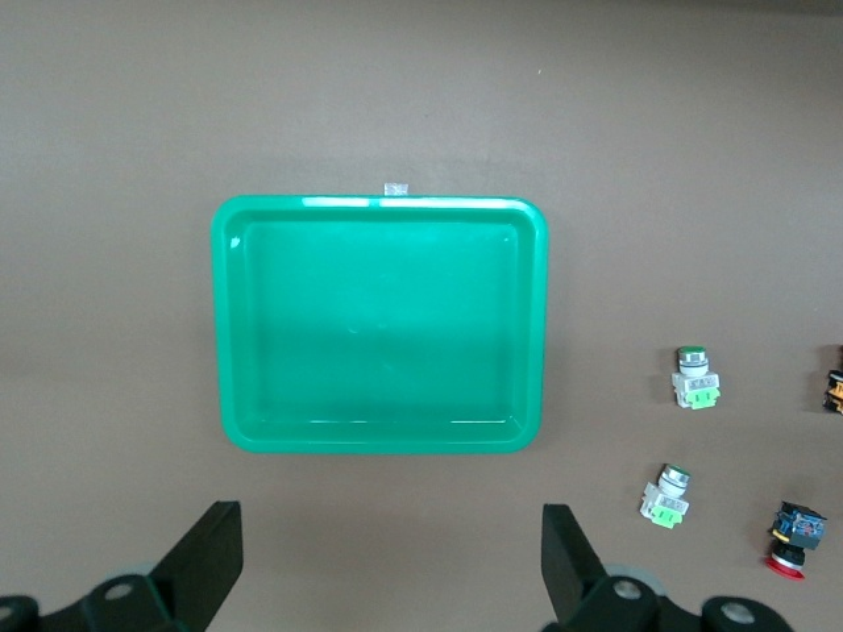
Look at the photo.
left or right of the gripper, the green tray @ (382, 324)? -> left
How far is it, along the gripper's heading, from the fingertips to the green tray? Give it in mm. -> 382 mm.
